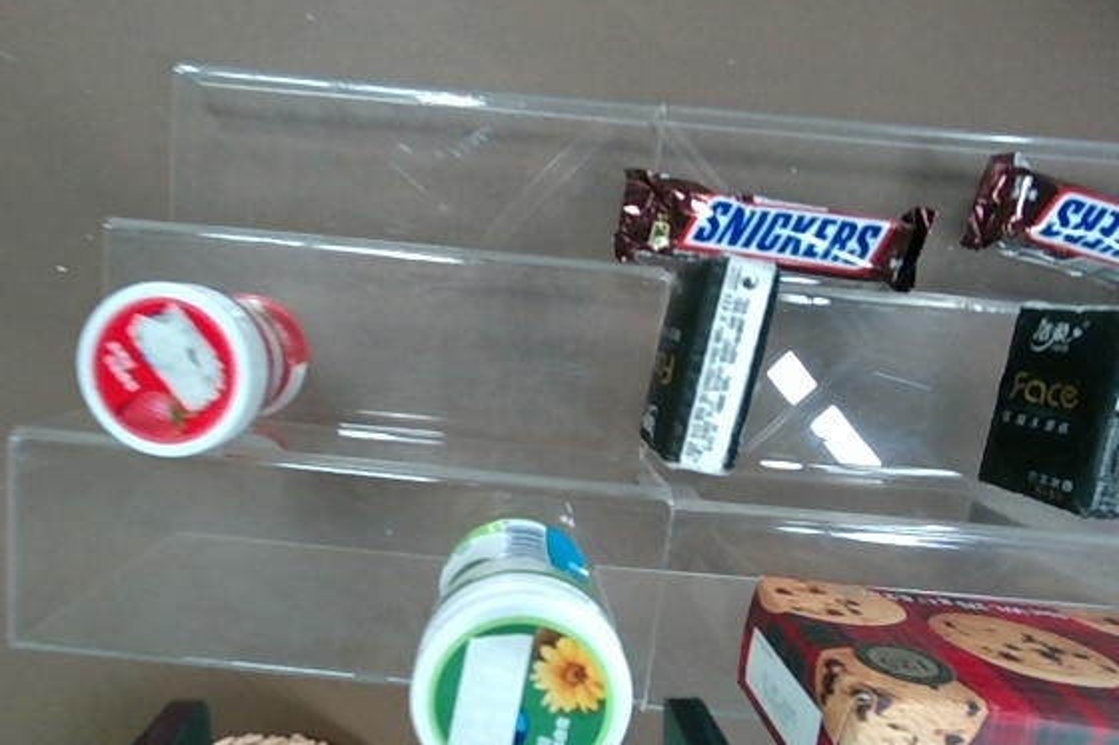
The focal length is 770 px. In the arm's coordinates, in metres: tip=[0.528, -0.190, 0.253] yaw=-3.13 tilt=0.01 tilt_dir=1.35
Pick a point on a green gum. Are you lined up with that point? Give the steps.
Green gum: at (520, 678)
Spot straight below the gripper: (449, 648)
Gap right in the image ≈ 0.017 m
Gap up in the image ≈ -0.007 m
Image right, in the arm's axes = (cos(yaw), sin(yaw)) = (cos(-3.13), sin(-3.13)) = (-1.000, -0.012)
Image up, in the arm's axes = (-sin(yaw), cos(yaw)) = (0.012, -1.000)
Move = gap right · image right + gap up · image up = 0.017 · (-1.000, -0.012) + (-0.007) · (0.012, -1.000) = (-0.017, 0.007) m
Target = tip + move = (0.528, -0.190) + (-0.017, 0.007) = (0.511, -0.183) m
Distance to move = √((-0.017)² + 0.007²) = 0.018 m
Lined up (within 0.02 m)? 0.018 < 0.02, so yes
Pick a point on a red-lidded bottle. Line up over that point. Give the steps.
Red-lidded bottle: at (184, 368)
Spot straight below the gripper: (449, 648)
Gap right in the image ≈ -0.084 m
Gap up in the image ≈ 0.066 m
Image right, in the arm's axes = (cos(yaw), sin(yaw)) = (cos(-3.13), sin(-3.13)) = (-1.000, -0.012)
Image up, in the arm's axes = (-sin(yaw), cos(yaw)) = (0.012, -1.000)
Move = gap right · image right + gap up · image up = -0.084 · (-1.000, -0.012) + 0.066 · (0.012, -1.000) = (0.085, -0.065) m
Target = tip + move = (0.528, -0.190) + (0.085, -0.065) = (0.613, -0.255) m
Distance to move = √(0.085² + (-0.065)²) = 0.107 m
Lined up already (within 0.02 m)? 0.107 ≥ 0.02, so no
